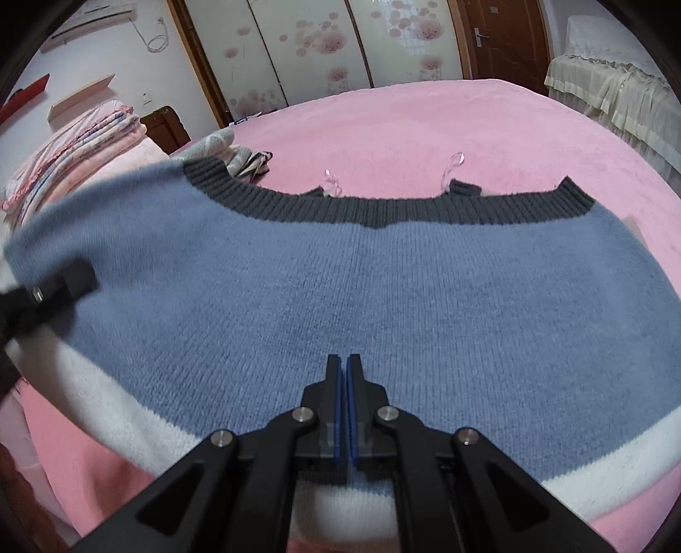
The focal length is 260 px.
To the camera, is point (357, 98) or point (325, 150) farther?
point (357, 98)

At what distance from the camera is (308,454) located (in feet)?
0.207

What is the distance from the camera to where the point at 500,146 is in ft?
0.884

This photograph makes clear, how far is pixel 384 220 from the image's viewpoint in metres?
0.191

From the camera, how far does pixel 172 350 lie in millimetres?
120

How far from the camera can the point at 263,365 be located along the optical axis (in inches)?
4.86

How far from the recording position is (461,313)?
0.427 feet

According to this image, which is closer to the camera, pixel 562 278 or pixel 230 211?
pixel 562 278

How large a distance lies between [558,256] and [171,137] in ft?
6.763

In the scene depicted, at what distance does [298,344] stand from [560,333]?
147 mm

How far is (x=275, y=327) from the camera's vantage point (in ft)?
0.447

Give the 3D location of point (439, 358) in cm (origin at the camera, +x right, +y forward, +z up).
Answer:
(4.7, 11.8, -3.1)

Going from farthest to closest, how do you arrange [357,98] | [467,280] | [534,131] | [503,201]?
[357,98]
[534,131]
[503,201]
[467,280]

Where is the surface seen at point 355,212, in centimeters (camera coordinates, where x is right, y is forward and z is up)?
(1.0, 20.0, 6.5)

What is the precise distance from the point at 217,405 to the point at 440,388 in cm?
10.6

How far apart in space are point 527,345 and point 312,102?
144.3 cm

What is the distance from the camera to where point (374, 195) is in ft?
0.824

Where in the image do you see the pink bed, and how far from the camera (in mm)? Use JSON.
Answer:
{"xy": [425, 123], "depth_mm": 386}
